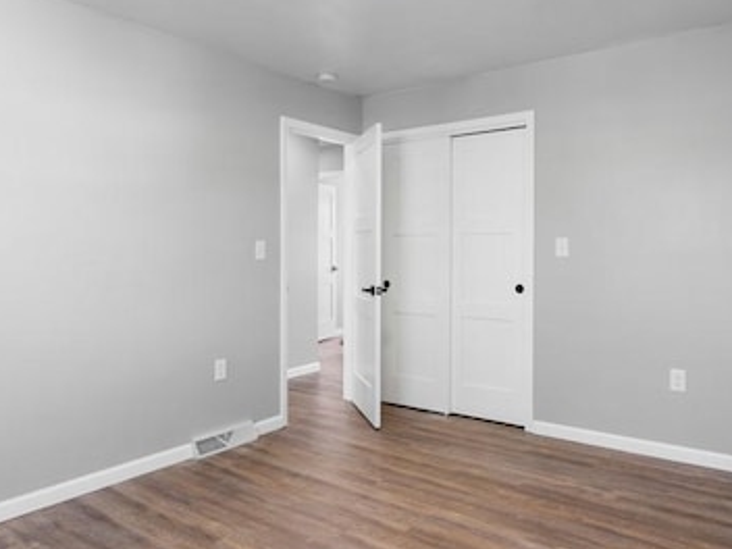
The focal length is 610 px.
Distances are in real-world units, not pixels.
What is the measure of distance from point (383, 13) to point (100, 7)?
1465 millimetres

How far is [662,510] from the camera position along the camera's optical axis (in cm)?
294

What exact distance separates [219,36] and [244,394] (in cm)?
224

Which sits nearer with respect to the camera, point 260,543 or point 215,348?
point 260,543

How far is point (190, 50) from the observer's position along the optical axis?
143 inches

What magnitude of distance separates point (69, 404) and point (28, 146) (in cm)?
129

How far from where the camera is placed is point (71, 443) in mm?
3145

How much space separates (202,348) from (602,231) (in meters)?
2.59

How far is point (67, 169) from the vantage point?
3.07m

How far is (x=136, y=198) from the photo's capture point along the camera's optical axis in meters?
3.37

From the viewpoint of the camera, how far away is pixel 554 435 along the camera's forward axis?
4.08m

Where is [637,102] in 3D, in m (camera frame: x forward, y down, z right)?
(3.67, -1.05, 1.66)

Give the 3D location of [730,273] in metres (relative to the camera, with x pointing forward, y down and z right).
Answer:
(3.40, -0.01, 2.04)

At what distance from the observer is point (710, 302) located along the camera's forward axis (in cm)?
347

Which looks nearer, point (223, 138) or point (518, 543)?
point (518, 543)

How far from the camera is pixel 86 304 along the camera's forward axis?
317 cm

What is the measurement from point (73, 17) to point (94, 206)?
3.15 ft

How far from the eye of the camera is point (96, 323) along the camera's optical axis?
322 centimetres

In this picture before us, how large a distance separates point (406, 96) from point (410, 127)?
25cm

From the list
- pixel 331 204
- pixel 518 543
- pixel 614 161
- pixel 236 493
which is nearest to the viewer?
pixel 518 543

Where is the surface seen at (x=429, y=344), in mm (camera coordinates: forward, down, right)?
(4757, 531, 495)

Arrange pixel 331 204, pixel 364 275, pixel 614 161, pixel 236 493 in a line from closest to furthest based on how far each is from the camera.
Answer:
1. pixel 236 493
2. pixel 614 161
3. pixel 364 275
4. pixel 331 204
